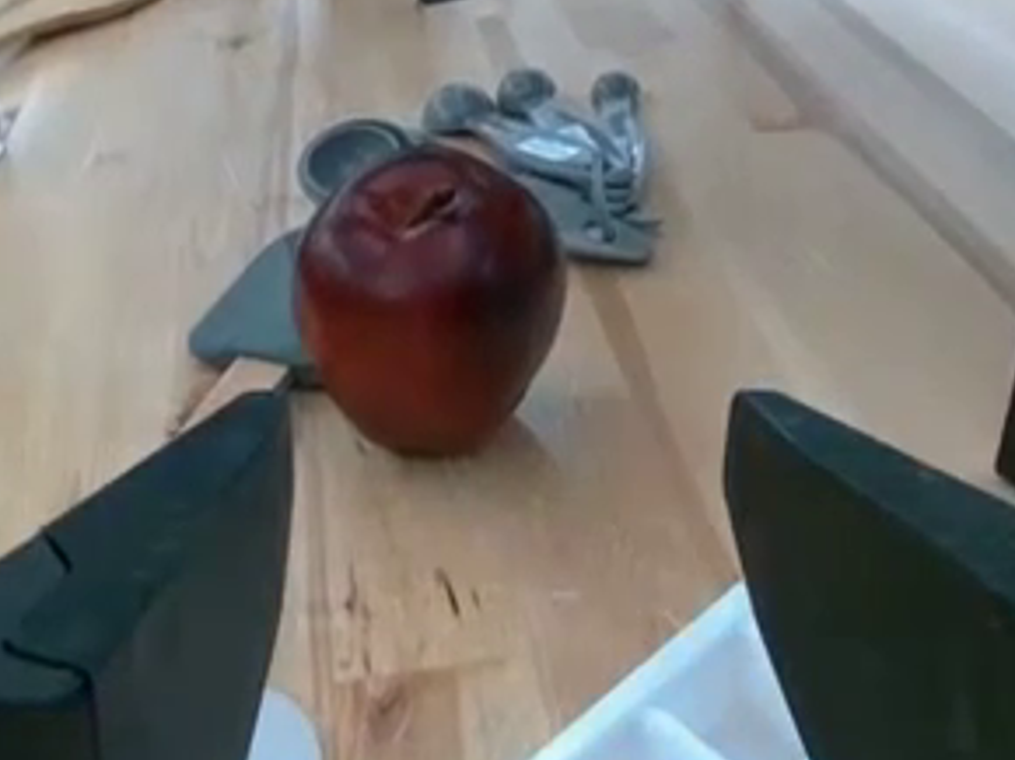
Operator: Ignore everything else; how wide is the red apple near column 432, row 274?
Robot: Maybe 6.3 centimeters.
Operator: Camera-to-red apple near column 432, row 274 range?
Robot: I'd estimate 25.9 centimeters.
